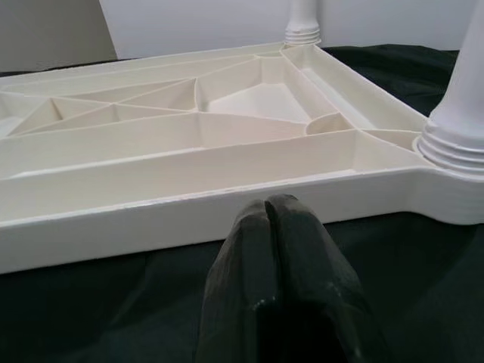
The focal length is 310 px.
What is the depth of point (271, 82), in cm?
37.8
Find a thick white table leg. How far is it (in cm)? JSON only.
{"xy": [303, 28], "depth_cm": 43.1}
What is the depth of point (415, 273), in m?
0.144
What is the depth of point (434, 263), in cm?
14.7
